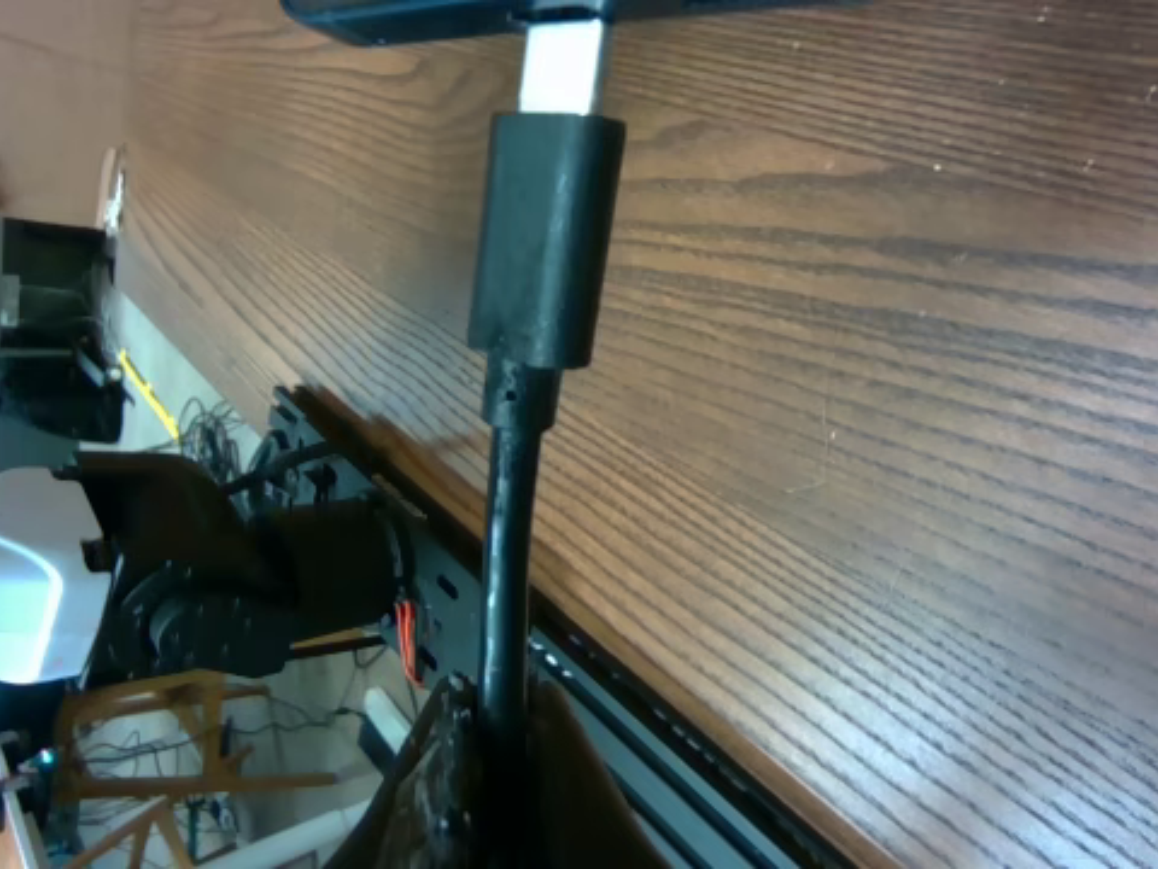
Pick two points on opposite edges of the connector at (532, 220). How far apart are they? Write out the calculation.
Physical size: about 1.2 cm
Opposite edges: (486, 215), (611, 231)
Size in the image = sqrt((611 - 486)^2 + (231 - 215)^2) = 126 px
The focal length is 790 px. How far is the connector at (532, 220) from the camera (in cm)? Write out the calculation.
Distance = focal length * physical size / size in the image = 790 * 1.2 / 126 = 7.5 cm
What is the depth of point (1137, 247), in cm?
18.8
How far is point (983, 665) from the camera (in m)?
0.219
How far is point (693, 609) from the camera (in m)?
0.290
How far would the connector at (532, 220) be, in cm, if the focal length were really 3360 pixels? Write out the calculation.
Distance = focal length * physical size / size in the image = 3360 * 1.2 / 126 = 32.0 cm
